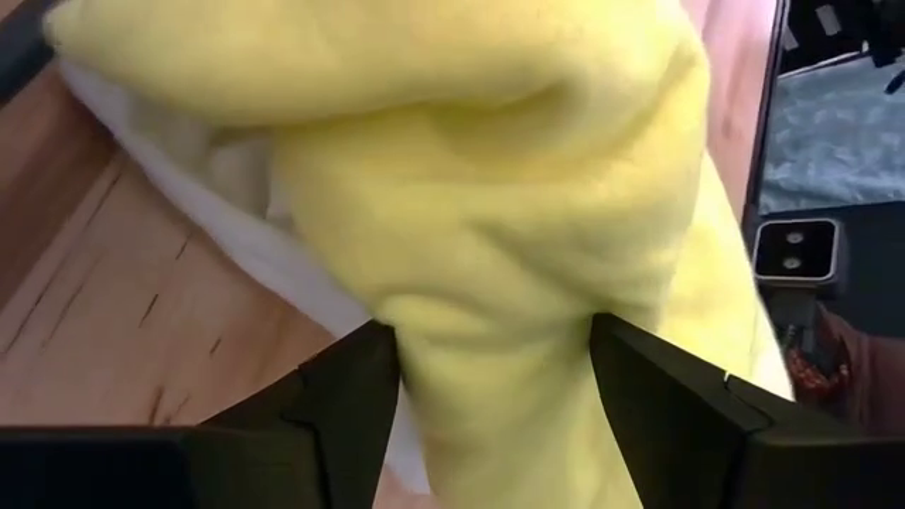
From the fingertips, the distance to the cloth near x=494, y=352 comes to 0.008m.
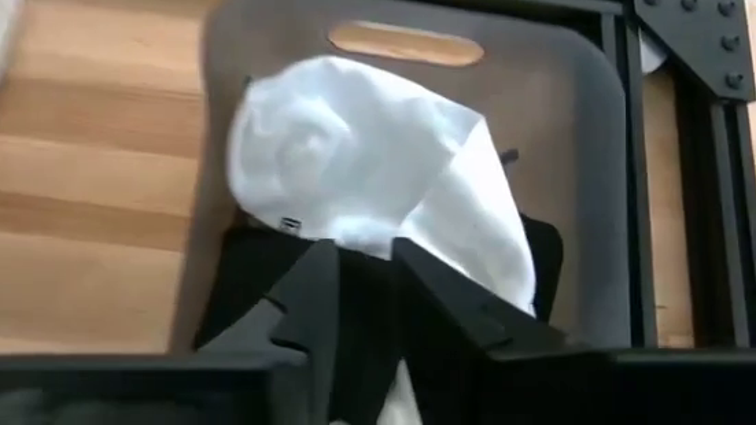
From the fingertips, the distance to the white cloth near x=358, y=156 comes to 0.073m.
